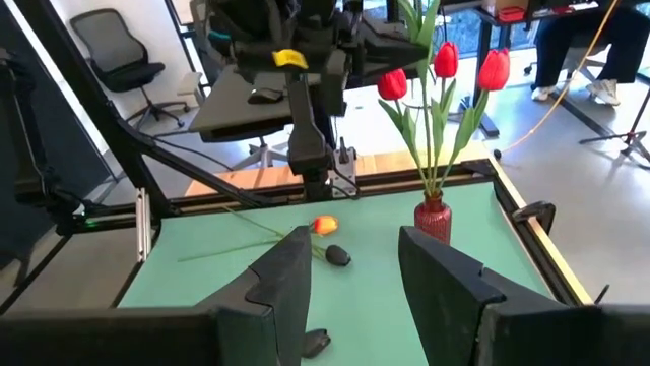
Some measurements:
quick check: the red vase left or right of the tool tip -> right
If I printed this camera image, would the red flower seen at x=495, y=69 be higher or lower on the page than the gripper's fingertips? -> higher
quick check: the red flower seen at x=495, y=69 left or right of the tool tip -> right
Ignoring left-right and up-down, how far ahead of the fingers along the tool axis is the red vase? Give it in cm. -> 37.7
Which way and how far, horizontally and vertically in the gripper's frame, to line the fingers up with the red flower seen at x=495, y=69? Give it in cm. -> 17.7 right and 4.5 up
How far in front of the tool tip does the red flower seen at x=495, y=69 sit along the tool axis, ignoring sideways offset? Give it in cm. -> 30.4
